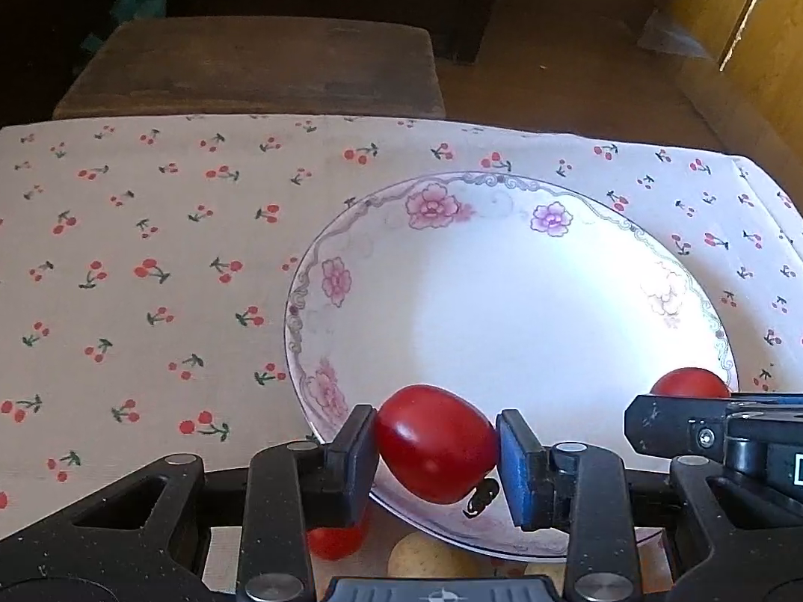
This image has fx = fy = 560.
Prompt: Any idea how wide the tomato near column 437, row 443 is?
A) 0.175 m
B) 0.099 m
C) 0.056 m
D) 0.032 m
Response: D)

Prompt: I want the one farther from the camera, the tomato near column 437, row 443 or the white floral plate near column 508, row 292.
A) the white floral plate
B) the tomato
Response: A)

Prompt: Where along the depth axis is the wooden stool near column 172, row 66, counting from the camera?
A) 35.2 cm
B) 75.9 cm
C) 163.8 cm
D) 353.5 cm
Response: A)

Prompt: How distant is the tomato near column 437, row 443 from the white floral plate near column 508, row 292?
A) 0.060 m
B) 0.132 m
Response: B)

